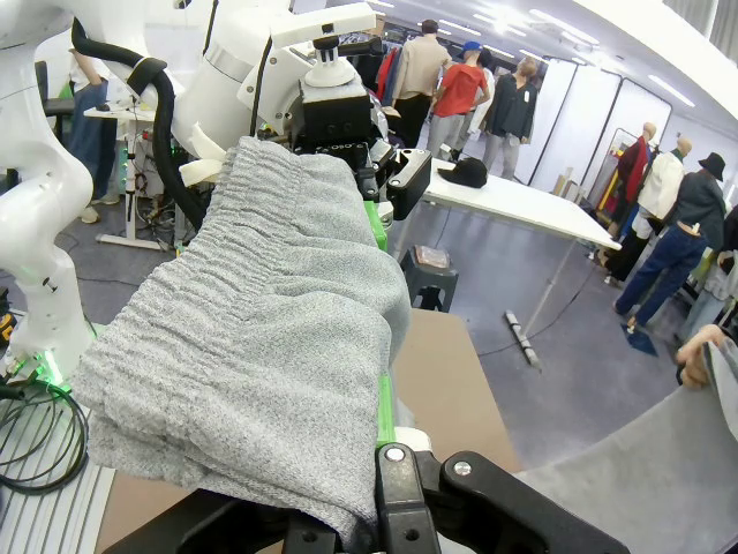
How far off is point x=519, y=396 from point x=536, y=240 in feet? Roughly is fine. Roughly 8 feet in a straight line.
So how far is point x=679, y=338 from point x=607, y=103 in feet? Roughly is fine. roughly 10 feet
What's the 3D distance point x=473, y=105 to point x=554, y=403 in feet? Roughly is fine. They're about 9 feet apart.
Is it the case that point x=536, y=240 is closer to the camera than point x=533, y=192? nope
In terms of distance to the camera, which is greater: point x=519, y=396 or point x=473, y=105? Point x=473, y=105 sits farther back.
Tell me which of point x=554, y=403 and point x=607, y=103 is more distant from the lens. Point x=607, y=103 is more distant.
Is the camera more than 5 feet away from point x=679, y=338? yep
